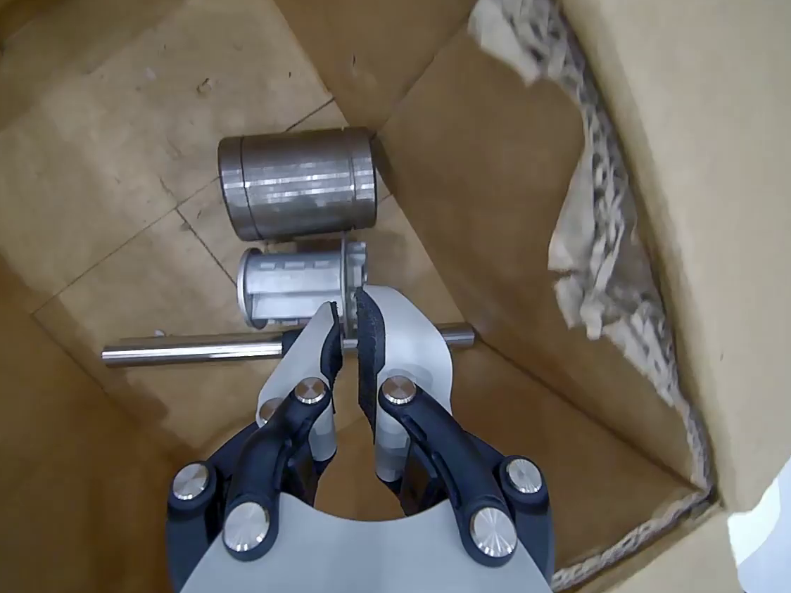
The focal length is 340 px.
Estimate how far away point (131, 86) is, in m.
0.170
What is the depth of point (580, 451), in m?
0.124
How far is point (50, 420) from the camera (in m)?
0.163
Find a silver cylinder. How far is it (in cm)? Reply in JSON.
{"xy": [300, 183], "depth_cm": 15.2}
